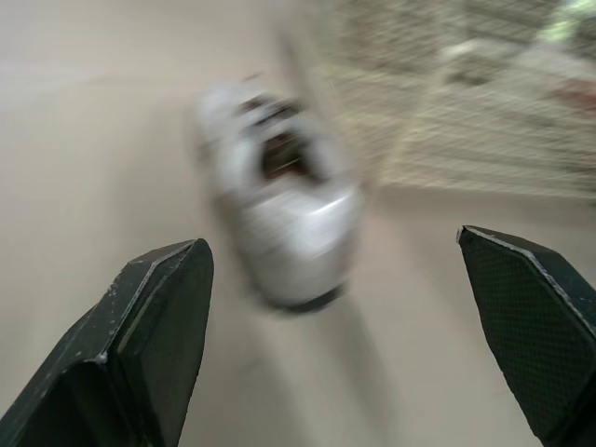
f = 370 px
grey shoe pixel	(285,209)
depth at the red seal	can't see any red seal
